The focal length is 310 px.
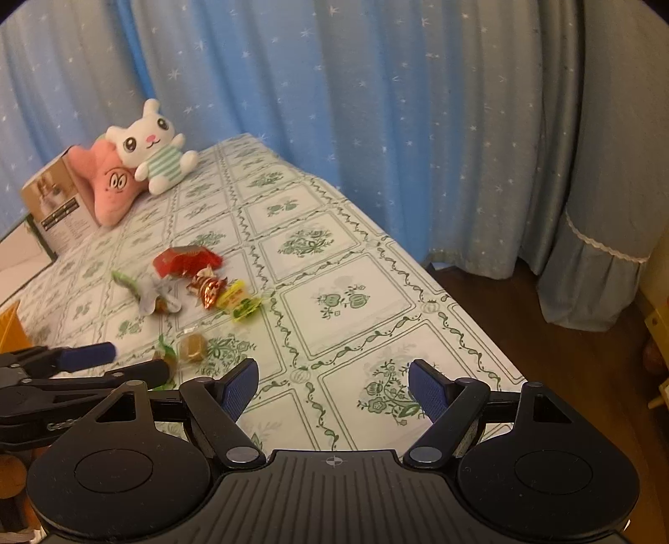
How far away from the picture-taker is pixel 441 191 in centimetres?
99.3

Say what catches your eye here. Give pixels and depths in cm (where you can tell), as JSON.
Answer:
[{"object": "cardboard box", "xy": [54, 205]}, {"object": "red packet", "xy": [184, 260], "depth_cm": 28.2}]

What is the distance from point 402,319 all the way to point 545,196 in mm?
1027

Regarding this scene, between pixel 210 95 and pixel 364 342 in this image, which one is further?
pixel 210 95

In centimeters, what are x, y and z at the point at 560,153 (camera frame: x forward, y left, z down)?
(74.6, -73.5, -44.1)

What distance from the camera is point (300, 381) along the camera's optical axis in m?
0.199

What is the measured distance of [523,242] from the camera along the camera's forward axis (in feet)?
3.570

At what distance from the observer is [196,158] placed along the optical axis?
0.511 m

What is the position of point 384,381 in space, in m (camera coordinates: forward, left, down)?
(0.186, -0.032, 0.056)

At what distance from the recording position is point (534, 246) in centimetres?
104.8

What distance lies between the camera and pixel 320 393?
190 millimetres

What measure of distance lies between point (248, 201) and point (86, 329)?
26.7cm

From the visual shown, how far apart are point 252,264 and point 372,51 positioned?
0.656m

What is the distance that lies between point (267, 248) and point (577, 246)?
0.979m

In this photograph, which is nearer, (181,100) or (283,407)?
(283,407)

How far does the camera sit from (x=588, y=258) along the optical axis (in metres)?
0.748

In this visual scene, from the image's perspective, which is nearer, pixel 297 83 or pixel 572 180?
pixel 297 83

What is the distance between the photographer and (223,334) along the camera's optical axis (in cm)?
24.2
